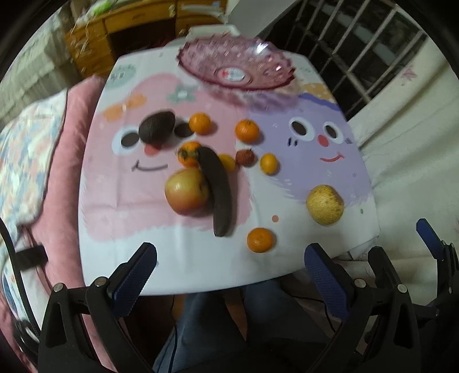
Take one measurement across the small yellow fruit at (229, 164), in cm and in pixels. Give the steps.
Actual size ≈ 3.3 cm
Edges: (223, 153), (233, 171)
Size in pixels = √((233 - 223)² + (171 - 153)²) = 21 px
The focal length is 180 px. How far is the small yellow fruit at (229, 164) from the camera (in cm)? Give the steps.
Depth = focal length × actual size / size in pixels = 180 × 3.3 / 21 = 28.3 cm
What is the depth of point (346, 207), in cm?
32.1
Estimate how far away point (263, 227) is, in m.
0.288
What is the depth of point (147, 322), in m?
0.758
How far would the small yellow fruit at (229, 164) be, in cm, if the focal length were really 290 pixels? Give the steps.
Depth = focal length × actual size / size in pixels = 290 × 3.3 / 21 = 45.6 cm
